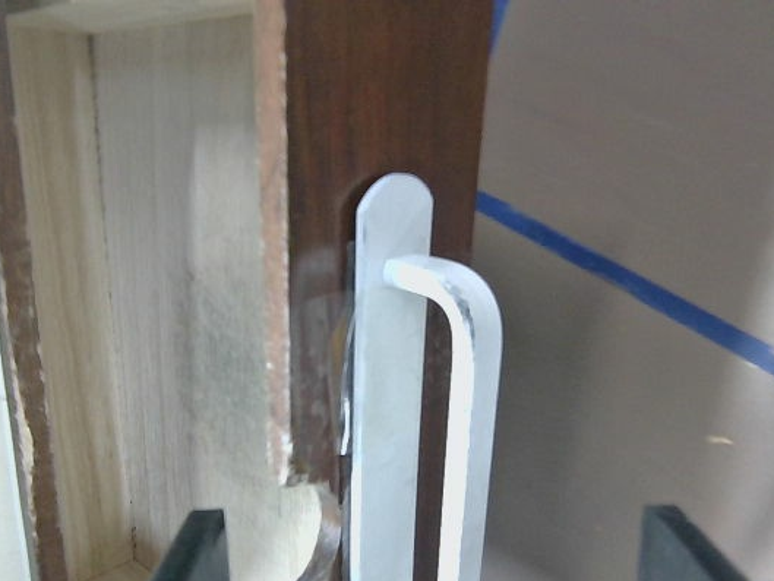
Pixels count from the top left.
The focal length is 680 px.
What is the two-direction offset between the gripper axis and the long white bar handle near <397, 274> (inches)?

Go 0.3 inches left and 2.1 inches up.

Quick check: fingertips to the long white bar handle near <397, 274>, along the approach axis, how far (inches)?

0.9 inches from the fingertips.

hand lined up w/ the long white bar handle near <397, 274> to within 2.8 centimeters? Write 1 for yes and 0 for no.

0

